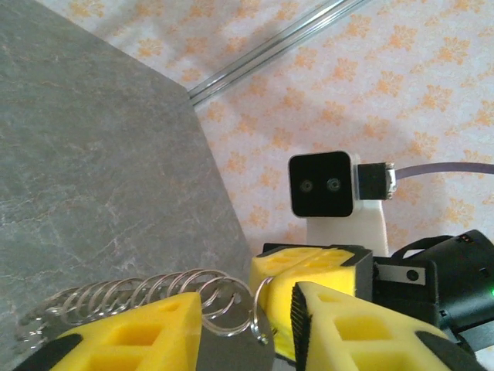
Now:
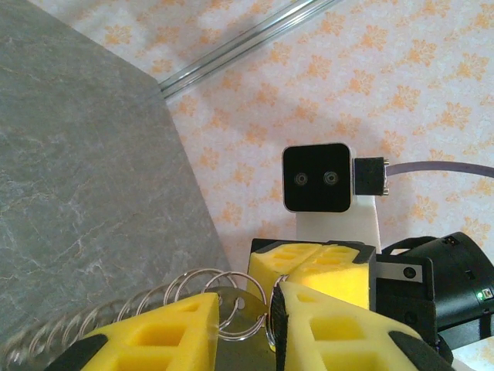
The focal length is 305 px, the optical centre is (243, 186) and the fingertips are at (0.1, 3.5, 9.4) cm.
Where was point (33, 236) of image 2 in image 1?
[75, 235]
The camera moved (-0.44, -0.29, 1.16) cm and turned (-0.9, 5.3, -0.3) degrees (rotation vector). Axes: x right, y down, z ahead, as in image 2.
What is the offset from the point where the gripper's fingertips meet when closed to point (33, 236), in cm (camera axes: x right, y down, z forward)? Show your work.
Match in image 1: (75, 235)
Lens distortion: small
Corrected for the turn = (75, 235) rotated by (0.9, -5.3, 0.3) degrees = (36, 232)
Disparity in y = 232 - 236 = -4 px, too small to triangulate
Depth ~ 27.9 cm
Right of the camera ~ -19.5 cm
Down from the camera ~ 4.7 cm
From the fingertips = (right, down, depth) - fingertips = (-19.5, 4.7, 27.9) - (0.1, 3.5, 9.4) = (-19.6, 1.2, 18.5) cm
Is that point where the fingertips would close? no
